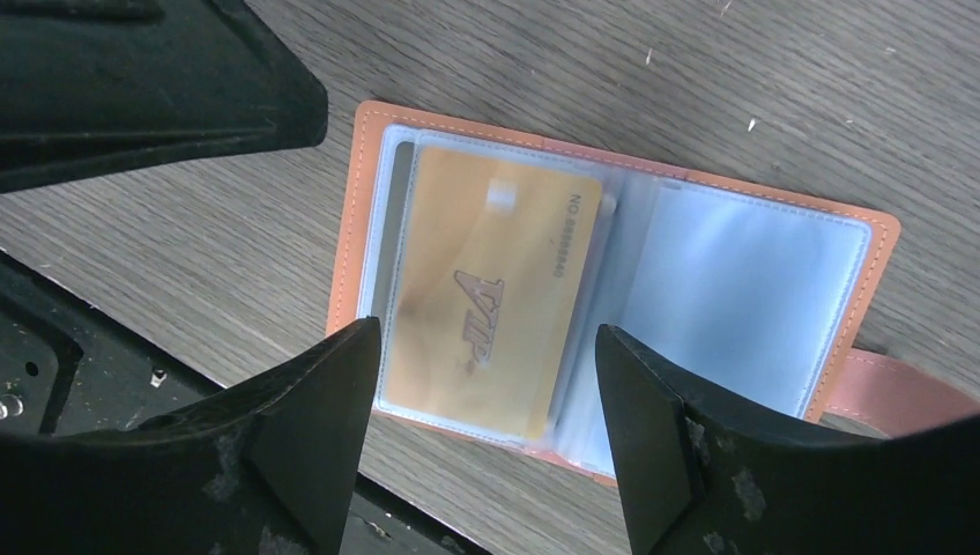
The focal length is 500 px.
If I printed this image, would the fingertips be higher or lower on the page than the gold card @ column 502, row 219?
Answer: lower
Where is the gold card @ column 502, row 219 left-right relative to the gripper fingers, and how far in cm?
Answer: right by 0.6 cm
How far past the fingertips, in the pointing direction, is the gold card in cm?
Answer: around 2.7 cm
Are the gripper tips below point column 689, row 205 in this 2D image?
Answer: yes
